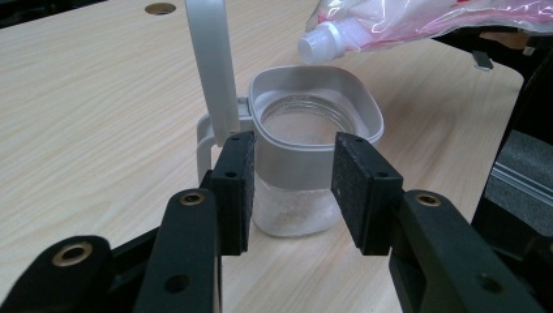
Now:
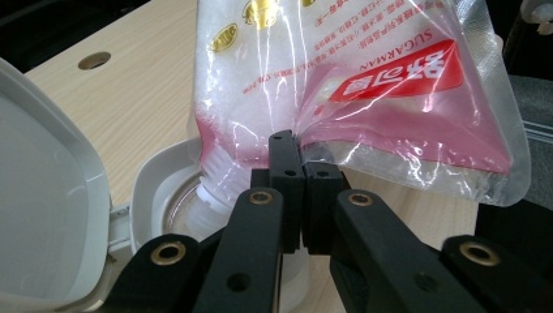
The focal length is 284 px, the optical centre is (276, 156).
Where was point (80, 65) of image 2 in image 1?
[146, 10]
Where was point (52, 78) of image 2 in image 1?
[120, 14]
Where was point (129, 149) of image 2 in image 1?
[190, 87]
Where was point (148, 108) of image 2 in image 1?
hidden
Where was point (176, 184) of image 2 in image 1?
[270, 100]
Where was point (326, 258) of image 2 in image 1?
hidden
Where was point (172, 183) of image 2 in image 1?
[267, 98]
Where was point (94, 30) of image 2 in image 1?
out of view
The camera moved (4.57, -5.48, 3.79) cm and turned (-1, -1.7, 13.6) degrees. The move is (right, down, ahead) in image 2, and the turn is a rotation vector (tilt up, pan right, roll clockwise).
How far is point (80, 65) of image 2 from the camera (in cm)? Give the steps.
Match in image 1: (146, 10)
Lens distortion: small
Without the rotation = (146, 10) rotated by (1, 1.7, -13.6) degrees = (124, 40)
Parallax in x = 124 − 80 = 44 px
Pixels from centre = 124 − 276 = -152 px
Depth = (focal length × move right − pixels from centre × move ahead) / parallax = (284 × 4.57 − (-152) × 3.79) / 44 = (1297.88 − (-576.08)) / 44 = 1873.96 / 44 = 42.6 cm
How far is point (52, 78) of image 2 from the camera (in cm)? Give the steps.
Match in image 1: (120, 14)
Lens distortion: small
Without the rotation = (120, 14) rotated by (1, 1.7, -13.6) degrees = (101, 50)
Parallax in x = 101 − 52 = 49 px
Pixels from centre = 101 − 276 = -175 px
Depth = (focal length × move right − pixels from centre × move ahead) / parallax = (284 × 4.57 − (-175) × 3.79) / 49 = (1297.88 − (-663.25)) / 49 = 1961.13 / 49 = 40.0 cm
